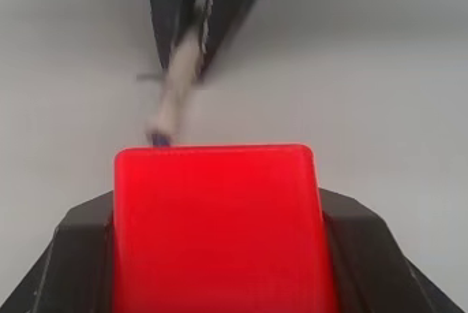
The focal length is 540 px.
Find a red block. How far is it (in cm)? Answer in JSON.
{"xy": [223, 284], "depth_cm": 6.9}
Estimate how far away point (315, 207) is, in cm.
7.4
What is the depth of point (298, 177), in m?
0.07
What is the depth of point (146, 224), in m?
0.07
